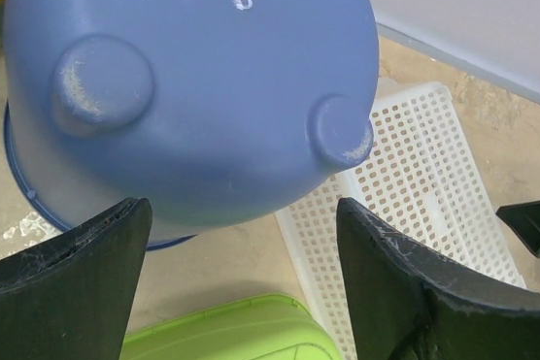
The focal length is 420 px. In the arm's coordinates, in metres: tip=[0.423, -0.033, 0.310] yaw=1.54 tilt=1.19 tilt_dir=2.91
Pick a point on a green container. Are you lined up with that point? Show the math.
Green container: pixel (258, 331)
Going straight down, the gripper lands at: (192, 220)
Offset right in the image: about 0.120 m
Offset up in the image: about -0.077 m
Image right, in the arm's axes = (cos(yaw), sin(yaw)) = (cos(1.54), sin(1.54)) = (0.031, 1.000)
Image up, in the arm's axes = (-sin(yaw), cos(yaw)) = (-1.000, 0.031)
Move = offset right * image right + offset up * image up = 0.120 * (0.031, 1.000) + (-0.077) * (-1.000, 0.031) = (0.081, 0.118) m
New position = tip + move = (0.423, -0.033) + (0.081, 0.118) = (0.504, 0.085) m
Distance to move = sqrt(0.081^2 + 0.118^2) = 0.143 m
Lined up (within 0.02 m)? 0.143 >= 0.02, so no
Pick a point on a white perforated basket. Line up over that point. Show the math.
White perforated basket: pixel (416, 183)
Going straight down, the gripper lands at: (192, 220)
Offset right in the image: about 0.285 m
Offset up in the image: about 0.065 m
Image right, in the arm's axes = (cos(yaw), sin(yaw)) = (cos(1.54), sin(1.54)) = (0.031, 1.000)
Image up, in the arm's axes = (-sin(yaw), cos(yaw)) = (-1.000, 0.031)
Move = offset right * image right + offset up * image up = 0.285 * (0.031, 1.000) + 0.065 * (-1.000, 0.031) = (-0.056, 0.287) m
New position = tip + move = (0.423, -0.033) + (-0.056, 0.287) = (0.367, 0.254) m
Distance to move = sqrt((-0.056)^2 + 0.287^2) = 0.292 m
Already lined up (within 0.02 m)? 0.292 >= 0.02, so no
